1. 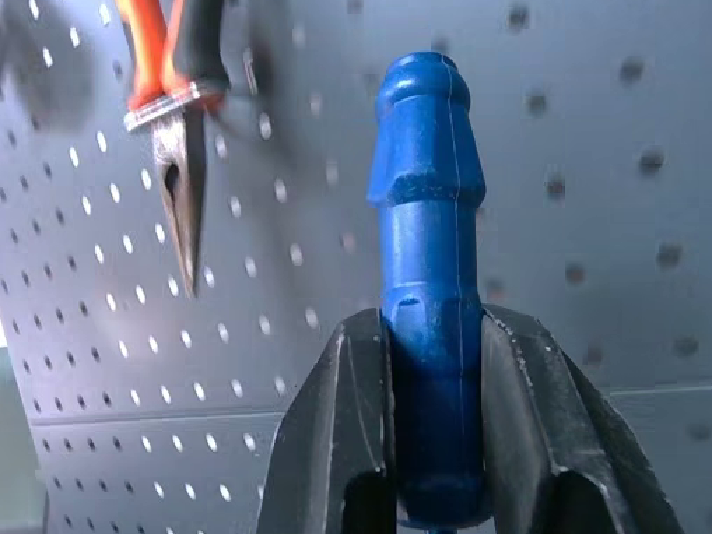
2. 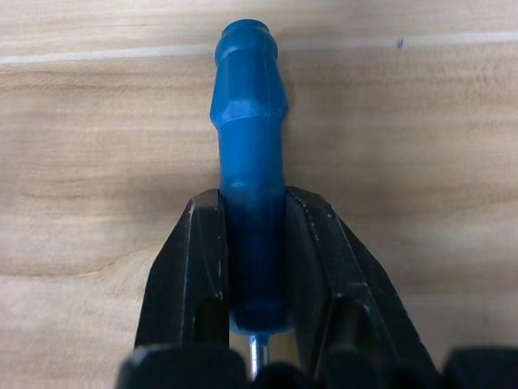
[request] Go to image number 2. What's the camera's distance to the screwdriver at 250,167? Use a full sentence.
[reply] The screwdriver at 250,167 has a depth from the camera of 3.6 inches.
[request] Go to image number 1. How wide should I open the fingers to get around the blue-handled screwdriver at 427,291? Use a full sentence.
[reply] The width across the blue-handled screwdriver at 427,291 works out to 0.6 inches.
